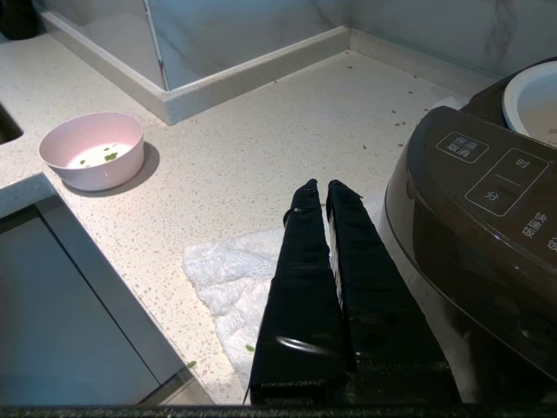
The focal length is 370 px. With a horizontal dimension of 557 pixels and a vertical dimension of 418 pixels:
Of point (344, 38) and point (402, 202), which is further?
point (344, 38)

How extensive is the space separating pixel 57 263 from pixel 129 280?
293 mm

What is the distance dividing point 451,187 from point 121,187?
39.9 cm

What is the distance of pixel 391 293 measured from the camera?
0.086 metres

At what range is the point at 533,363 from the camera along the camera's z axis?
0.146 meters

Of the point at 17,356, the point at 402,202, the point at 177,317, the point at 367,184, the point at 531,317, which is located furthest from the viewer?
the point at 17,356

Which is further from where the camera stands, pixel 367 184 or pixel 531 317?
pixel 367 184

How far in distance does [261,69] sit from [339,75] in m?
0.140

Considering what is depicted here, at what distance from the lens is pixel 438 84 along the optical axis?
62.3cm

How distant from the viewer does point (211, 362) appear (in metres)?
0.307

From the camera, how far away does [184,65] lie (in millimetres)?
534

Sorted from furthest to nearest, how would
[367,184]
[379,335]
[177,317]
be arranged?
1. [367,184]
2. [177,317]
3. [379,335]

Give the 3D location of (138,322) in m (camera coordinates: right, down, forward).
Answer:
(-0.290, 0.236, 0.786)

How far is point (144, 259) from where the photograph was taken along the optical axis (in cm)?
38.3

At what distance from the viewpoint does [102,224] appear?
41.9 cm

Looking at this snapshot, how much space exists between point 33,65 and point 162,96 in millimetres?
342

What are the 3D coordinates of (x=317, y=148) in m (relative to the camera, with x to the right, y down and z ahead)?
(0.052, -0.082, 0.507)

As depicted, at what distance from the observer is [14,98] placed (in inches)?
24.18

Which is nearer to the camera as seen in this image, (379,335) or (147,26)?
(379,335)

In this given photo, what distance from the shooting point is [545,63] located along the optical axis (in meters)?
0.301

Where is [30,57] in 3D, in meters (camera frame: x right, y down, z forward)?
(-0.463, -0.283, 0.721)

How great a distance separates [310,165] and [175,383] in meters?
0.848

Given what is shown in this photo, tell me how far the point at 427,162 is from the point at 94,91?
60.7cm
